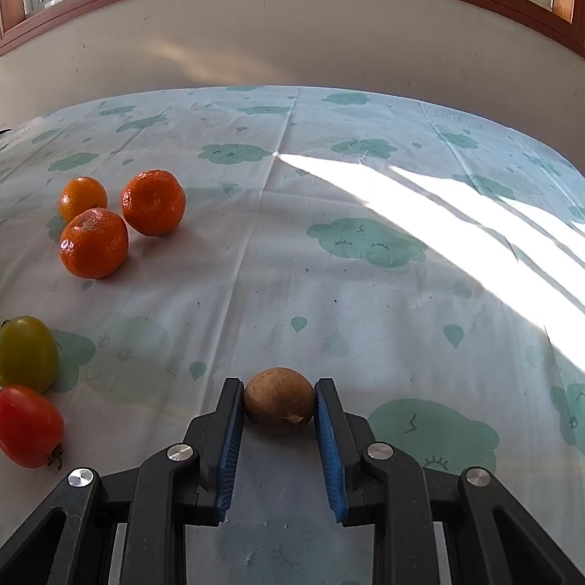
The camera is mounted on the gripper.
Q1. If a divider is placed between the red tomato @ (x=25, y=425) and the small tan round fruit @ (x=279, y=399), on which side of it in the image does the small tan round fruit @ (x=279, y=399) end up, right or left?
A1. Right.

Q2. If the small tan round fruit @ (x=279, y=399) and the red tomato @ (x=25, y=425) traded places in a tray, with the red tomato @ (x=25, y=425) moving to where the small tan round fruit @ (x=279, y=399) is, which way in the image would the red tomato @ (x=25, y=425) move, right or left?
A2. Right.

Q3. If a marble started at the cloth @ (x=521, y=240) and rolled straight toward the right edge of the photo, would it cross the photo's centre line?
A3. No.

